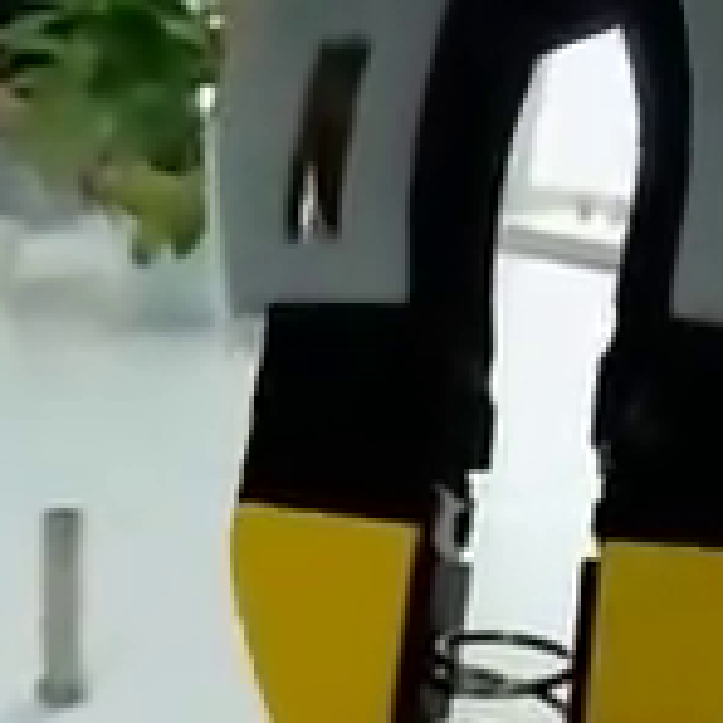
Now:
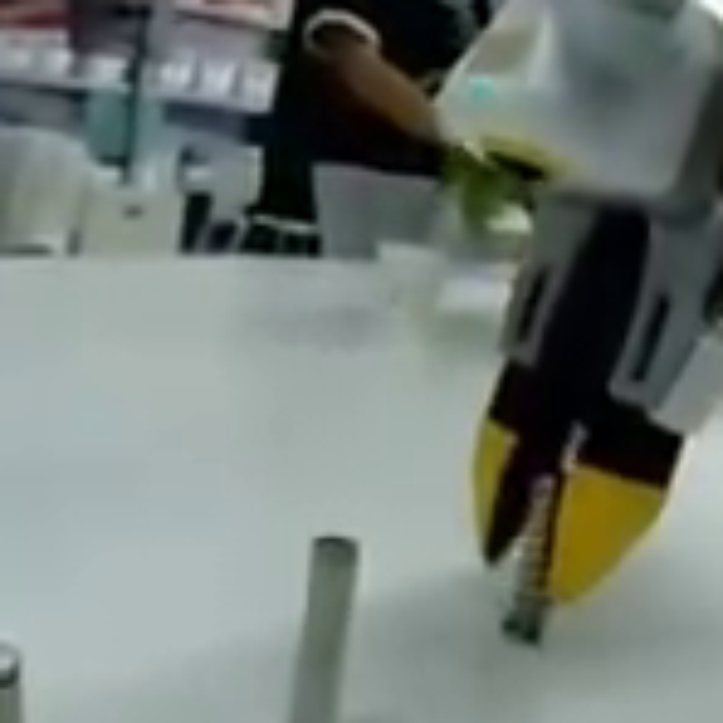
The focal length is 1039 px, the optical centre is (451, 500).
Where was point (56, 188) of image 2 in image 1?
out of view
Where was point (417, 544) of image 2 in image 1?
out of view
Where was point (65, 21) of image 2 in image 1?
out of view
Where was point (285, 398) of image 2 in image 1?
out of view
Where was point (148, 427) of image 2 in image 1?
out of view
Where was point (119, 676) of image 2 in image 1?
out of view
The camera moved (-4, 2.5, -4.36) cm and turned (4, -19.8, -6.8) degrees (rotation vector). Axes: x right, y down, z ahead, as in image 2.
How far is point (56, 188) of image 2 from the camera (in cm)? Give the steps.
Match in image 1: out of view, so can't triangulate
Estimated depth ≈ 285.9 cm
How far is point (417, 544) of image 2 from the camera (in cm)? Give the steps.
Match in image 1: out of view, so can't triangulate
Estimated depth ≈ 42.4 cm
